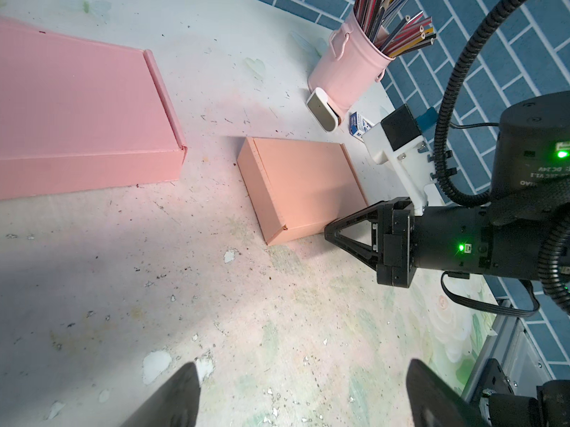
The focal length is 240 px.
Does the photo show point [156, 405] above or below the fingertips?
Below.
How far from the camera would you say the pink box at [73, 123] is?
About 6.8 inches.
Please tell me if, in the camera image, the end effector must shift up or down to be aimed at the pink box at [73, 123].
Up.
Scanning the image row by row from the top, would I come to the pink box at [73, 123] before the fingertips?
Yes.
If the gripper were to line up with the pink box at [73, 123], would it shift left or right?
Left.
